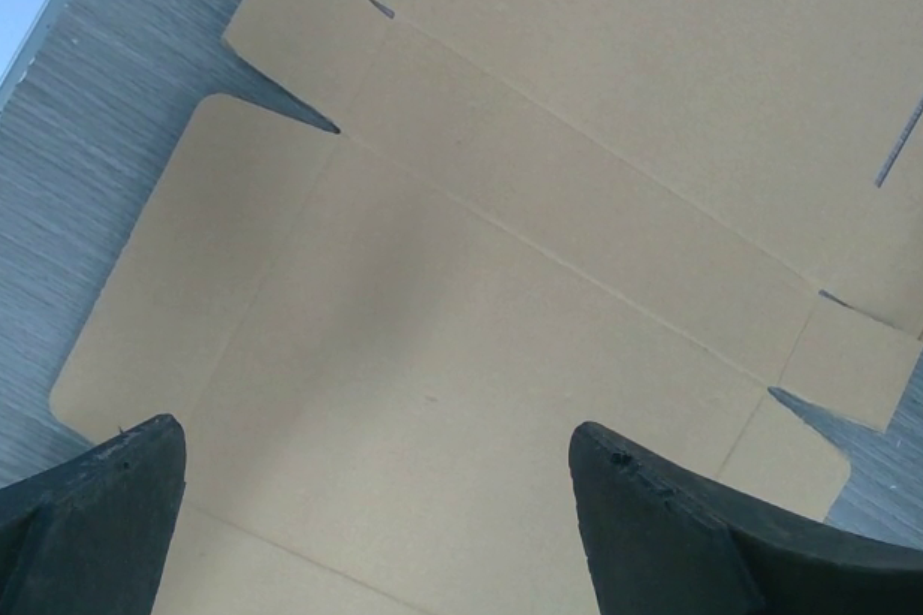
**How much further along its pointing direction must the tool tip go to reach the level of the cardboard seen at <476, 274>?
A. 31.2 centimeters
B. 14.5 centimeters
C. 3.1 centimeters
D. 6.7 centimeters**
B

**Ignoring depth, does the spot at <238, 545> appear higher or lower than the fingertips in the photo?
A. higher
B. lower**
B

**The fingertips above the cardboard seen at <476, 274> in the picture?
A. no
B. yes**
A

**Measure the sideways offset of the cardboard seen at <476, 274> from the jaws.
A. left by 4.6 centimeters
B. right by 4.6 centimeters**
B

